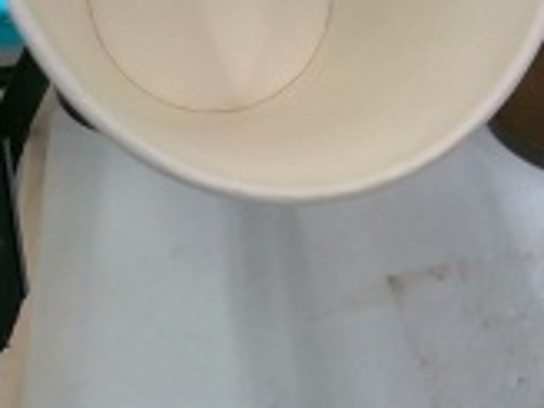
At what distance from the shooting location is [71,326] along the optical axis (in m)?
0.274

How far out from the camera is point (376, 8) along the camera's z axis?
0.434 ft

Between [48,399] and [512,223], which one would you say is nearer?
[48,399]

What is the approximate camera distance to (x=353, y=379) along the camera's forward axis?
0.246m

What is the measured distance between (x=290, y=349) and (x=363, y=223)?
65 mm

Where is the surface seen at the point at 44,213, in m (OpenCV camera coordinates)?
(-0.102, 0.005, 0.318)

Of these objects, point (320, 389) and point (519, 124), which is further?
point (519, 124)

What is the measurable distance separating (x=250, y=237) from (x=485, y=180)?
100mm

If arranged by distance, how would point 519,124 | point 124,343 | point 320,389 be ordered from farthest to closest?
point 519,124 > point 124,343 > point 320,389

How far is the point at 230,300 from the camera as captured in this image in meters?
0.275

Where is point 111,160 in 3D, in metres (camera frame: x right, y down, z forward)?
(-0.076, -0.020, 0.338)

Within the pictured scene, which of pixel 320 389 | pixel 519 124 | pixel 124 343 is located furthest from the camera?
pixel 519 124

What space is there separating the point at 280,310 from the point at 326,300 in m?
0.018

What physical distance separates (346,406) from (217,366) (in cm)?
4.8

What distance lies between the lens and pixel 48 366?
263 millimetres

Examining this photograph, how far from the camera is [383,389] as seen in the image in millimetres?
242

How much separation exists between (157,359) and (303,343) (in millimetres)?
53

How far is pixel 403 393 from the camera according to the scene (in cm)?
24.1

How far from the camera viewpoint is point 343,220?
0.974ft

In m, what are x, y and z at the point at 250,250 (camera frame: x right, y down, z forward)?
(-0.009, 0.019, 0.291)

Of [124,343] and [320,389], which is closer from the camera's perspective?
[320,389]

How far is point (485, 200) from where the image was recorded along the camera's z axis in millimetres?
295

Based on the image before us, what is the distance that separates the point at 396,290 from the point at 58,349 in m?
0.129
